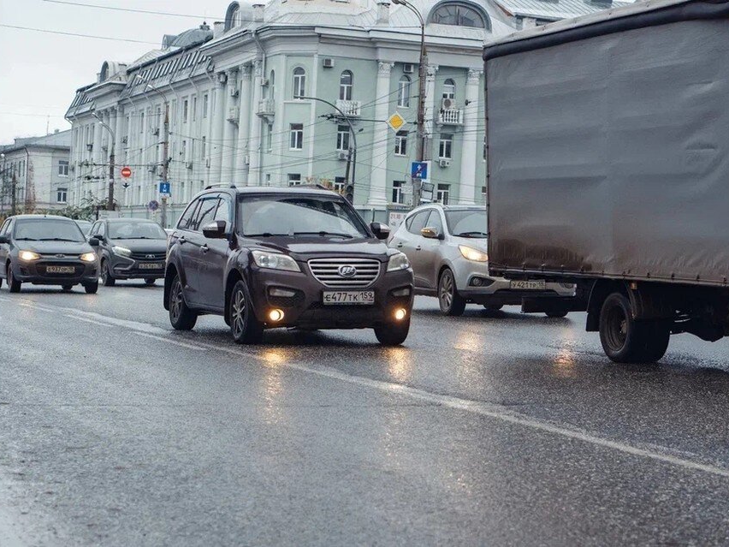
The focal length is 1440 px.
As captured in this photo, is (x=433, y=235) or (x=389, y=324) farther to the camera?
(x=433, y=235)

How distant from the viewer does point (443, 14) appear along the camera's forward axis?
257ft

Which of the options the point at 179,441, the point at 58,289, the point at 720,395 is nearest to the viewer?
the point at 179,441

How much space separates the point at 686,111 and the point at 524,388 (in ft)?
8.64

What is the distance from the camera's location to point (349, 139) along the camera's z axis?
77810 mm

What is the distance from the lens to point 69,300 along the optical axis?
81.0ft

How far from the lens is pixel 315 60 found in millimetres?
76551

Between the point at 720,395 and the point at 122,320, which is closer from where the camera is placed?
the point at 720,395

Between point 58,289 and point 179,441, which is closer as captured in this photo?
point 179,441

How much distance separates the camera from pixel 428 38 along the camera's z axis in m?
76.3

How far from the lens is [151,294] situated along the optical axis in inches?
1138

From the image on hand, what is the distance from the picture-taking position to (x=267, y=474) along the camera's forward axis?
6.73 m

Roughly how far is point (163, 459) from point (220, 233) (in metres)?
8.04

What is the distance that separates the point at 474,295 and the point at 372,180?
5795cm

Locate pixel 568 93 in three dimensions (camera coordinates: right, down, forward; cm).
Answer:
(189, -166, 1331)

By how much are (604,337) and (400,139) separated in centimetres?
6603

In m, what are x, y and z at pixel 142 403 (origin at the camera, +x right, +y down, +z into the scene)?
(-1.46, 0.86, 9.48)

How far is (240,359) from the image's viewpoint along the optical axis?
42.4 ft

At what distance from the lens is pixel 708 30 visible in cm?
1119

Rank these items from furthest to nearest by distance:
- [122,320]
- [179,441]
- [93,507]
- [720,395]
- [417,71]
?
1. [417,71]
2. [122,320]
3. [720,395]
4. [179,441]
5. [93,507]

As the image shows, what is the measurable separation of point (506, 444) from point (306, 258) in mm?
6562

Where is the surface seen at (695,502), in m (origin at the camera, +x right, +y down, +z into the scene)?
(1.42, 0.98, 6.19)

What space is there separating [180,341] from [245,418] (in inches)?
248
